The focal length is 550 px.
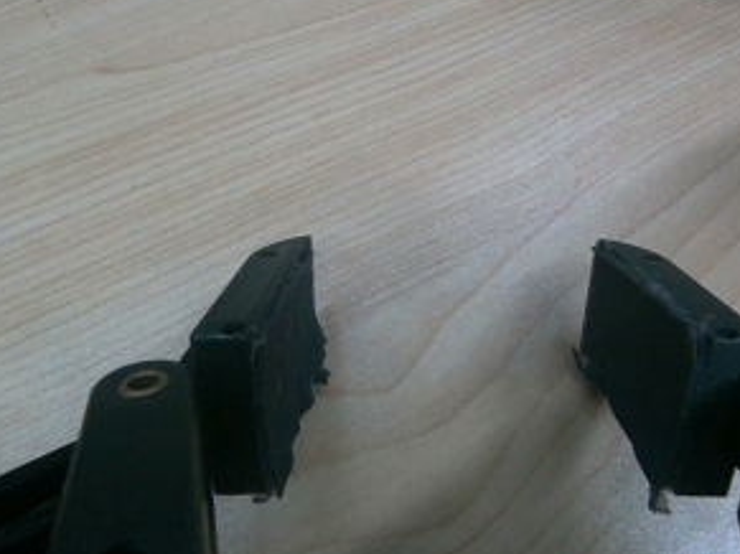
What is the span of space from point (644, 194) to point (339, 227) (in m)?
0.069

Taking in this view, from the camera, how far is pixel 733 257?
0.367ft

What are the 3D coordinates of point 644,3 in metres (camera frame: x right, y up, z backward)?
(0.077, 0.077, -0.149)

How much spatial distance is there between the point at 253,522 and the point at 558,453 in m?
0.054

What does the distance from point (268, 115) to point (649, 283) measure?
0.315 ft

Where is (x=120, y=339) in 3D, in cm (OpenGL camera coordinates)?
(-4.8, -1.2, -11.0)

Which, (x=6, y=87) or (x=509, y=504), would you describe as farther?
(x=6, y=87)

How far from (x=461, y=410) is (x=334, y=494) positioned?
0.027m

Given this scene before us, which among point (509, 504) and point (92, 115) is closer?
point (509, 504)

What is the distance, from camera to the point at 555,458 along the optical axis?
96 millimetres

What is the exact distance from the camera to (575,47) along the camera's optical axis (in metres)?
0.142

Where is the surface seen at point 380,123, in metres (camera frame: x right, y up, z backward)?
(0.003, 0.037, -0.132)

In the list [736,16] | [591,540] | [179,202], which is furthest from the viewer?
[736,16]

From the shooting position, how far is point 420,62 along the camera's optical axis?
0.141m

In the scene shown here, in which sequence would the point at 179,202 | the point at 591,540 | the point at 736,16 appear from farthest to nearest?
the point at 736,16 → the point at 179,202 → the point at 591,540

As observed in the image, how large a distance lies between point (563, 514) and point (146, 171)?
11.1cm

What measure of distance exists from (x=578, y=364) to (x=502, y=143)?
5.5 centimetres

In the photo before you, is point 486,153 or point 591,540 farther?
point 486,153

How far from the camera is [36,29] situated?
5.94 inches

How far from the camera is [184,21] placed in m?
0.151

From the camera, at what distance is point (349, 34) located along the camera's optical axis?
146 mm

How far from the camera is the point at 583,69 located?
0.453 feet

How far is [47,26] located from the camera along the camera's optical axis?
15.1cm
